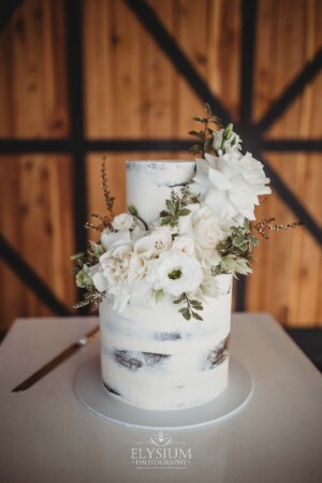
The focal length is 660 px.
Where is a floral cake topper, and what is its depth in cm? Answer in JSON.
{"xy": [181, 233], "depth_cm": 93.8}
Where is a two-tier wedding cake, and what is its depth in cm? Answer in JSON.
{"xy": [174, 271], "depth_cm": 90.9}
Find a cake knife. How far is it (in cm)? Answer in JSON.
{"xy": [57, 361], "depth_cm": 116.6}
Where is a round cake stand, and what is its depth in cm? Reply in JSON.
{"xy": [161, 419], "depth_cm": 98.4}
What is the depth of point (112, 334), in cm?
99.8
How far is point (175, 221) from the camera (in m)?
0.941
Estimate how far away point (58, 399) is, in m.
1.046
